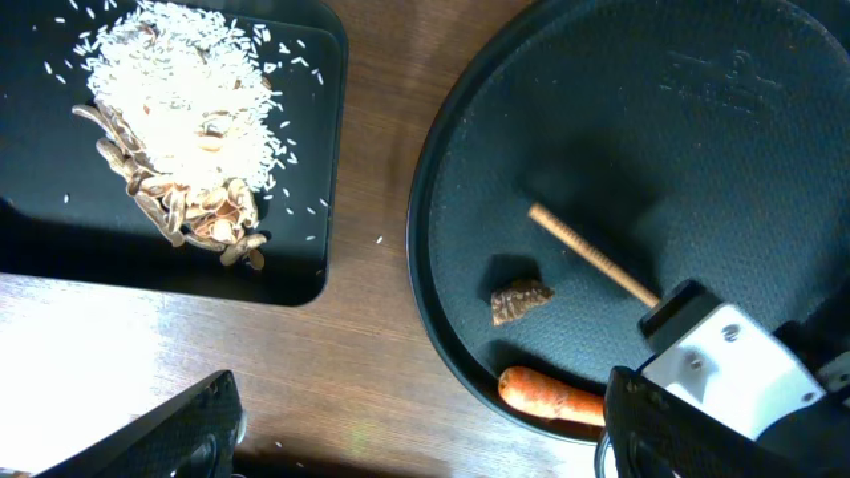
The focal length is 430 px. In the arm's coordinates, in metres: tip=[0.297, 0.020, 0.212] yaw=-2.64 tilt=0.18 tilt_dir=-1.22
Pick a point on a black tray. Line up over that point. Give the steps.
Black tray: at (647, 114)
Going straight down, the gripper lands at: (416, 206)
Offset right in the picture ~ 0.159 m
Offset up in the picture ~ 0.062 m
Picture right, in the arm's axes = (cos(yaw), sin(yaw)) = (cos(-2.64), sin(-2.64)) = (-0.877, -0.481)
Picture up, in the arm's axes = (-sin(yaw), cos(yaw)) = (0.481, -0.877)
Move = offset right * picture right + offset up * picture up = 0.159 * (-0.877, -0.481) + 0.062 * (0.481, -0.877) = (-0.110, -0.131) m
Target = tip + move = (0.297, 0.020) + (-0.110, -0.131) = (0.187, -0.111) m
Length of the move = sqrt((-0.110)**2 + (-0.131)**2) = 0.171 m
Lined up to begin with (within 0.02 m)? 0.171 >= 0.02, so no
